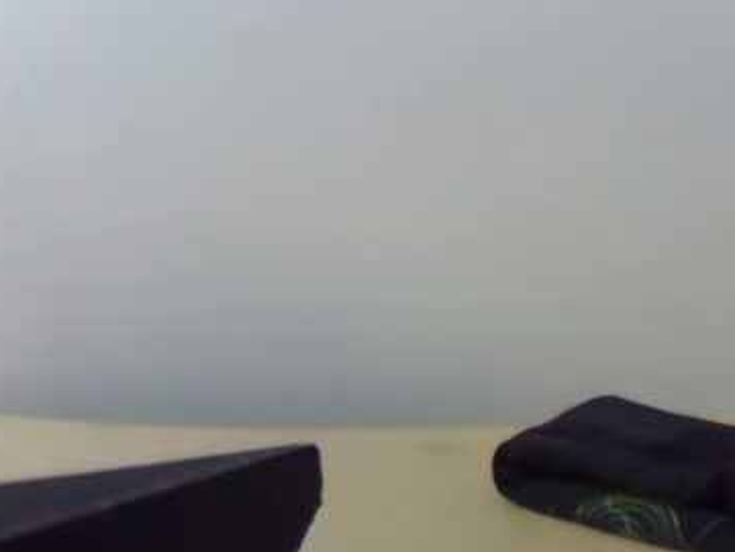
Question: how far apart the surface at (564, 58) and the surface at (607, 340)
(Unit: m)
Answer: 0.256

Question: the depth at the surface at (607, 340) in m?
Answer: 0.605

Question: Depth estimate for the surface at (360, 5), please. (Unit: m)
Answer: 0.588

Question: Is the surface at (260, 172) more than 1.3 m from where the picture was taken?
Answer: No

Question: Give me the range from the camera to the surface at (354, 254). (Unit: m)
Answer: 0.621

Question: If I'm looking through this camera, how far away is the surface at (564, 58) in m?
Answer: 0.573

Question: what is distance of the surface at (84, 418) to the camera
(Unit: m)
Answer: 0.677

Question: How far back from the lens is the surface at (642, 317) in m?
Answer: 0.599

